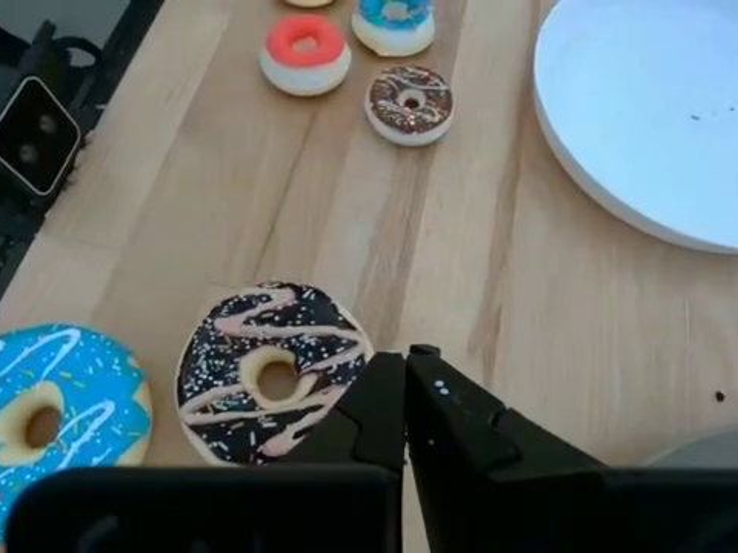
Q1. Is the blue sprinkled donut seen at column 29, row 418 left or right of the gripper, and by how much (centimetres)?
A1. left 13.9 centimetres

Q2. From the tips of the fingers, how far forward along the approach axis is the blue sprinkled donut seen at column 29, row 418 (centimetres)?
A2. 6.7 centimetres

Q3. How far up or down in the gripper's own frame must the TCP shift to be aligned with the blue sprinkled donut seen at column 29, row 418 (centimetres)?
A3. down 6.4 centimetres

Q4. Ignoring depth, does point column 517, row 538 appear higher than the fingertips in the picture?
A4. no

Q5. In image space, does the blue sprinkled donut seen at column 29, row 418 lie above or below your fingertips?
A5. below

